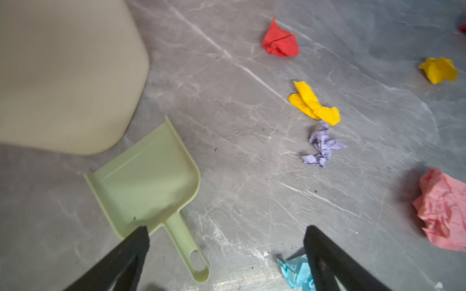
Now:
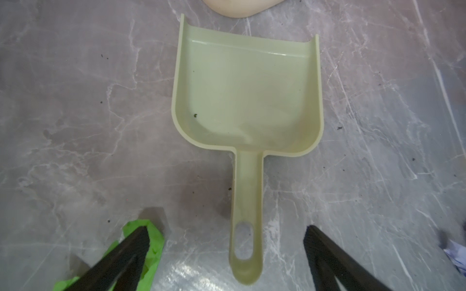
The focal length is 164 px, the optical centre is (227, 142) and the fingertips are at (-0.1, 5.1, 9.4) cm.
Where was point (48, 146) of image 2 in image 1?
out of view
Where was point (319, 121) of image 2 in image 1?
[194, 165]
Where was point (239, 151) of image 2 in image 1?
[165, 221]
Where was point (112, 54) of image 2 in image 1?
[61, 231]
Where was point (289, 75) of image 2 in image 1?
[166, 148]
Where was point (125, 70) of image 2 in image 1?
[77, 231]
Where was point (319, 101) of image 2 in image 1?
[187, 153]
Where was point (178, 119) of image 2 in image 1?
[120, 233]
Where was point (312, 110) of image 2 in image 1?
[188, 160]
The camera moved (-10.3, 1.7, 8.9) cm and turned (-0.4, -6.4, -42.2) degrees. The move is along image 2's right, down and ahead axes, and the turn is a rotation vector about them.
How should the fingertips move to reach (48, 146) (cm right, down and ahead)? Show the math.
Match in image 1: out of view, so can't triangulate
Depth by eye: about 13.0 cm
Right of the camera = (x - centre x) * depth / focal length = (48 - 227) * 13.0 / 164 = -14.2 cm
Down from the camera = (y - centre y) * depth / focal length = (146 - 142) * 13.0 / 164 = 0.3 cm
Offset = (right, down, depth) - fingertips = (-14.2, 0.3, 13.0) - (-0.1, 5.1, 9.4) = (-14.1, -4.8, 3.6) cm
Between the fingers? no
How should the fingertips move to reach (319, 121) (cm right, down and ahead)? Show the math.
Match in image 1: (194, 165)
Lens distortion: small
With the camera's turn undone = (194, 165) rotated by (0.4, 6.4, 42.2) degrees = (205, 142)
Disparity in x = 205 - 319 = -114 px
Pixels from centre = 205 - 227 = -22 px
Depth = (focal length * move right - pixels from centre * move ahead) / disparity = (164 * (-10.3) - (-22) * 8.9) / (-114) = (-1689.2 - (-195.8)) / (-114) = -1493.4 / (-114) = 13.1 cm
Right of the camera = (x - centre x) * depth / focal length = (319 - 227) * 13.1 / 164 = 7.3 cm
Down from the camera = (y - centre y) * depth / focal length = (121 - 142) * 13.1 / 164 = -1.7 cm
Offset = (right, down, depth) - fingertips = (7.3, -1.7, 13.1) - (-0.1, 5.1, 9.4) = (7.4, -6.8, 3.7) cm
Between the fingers? no
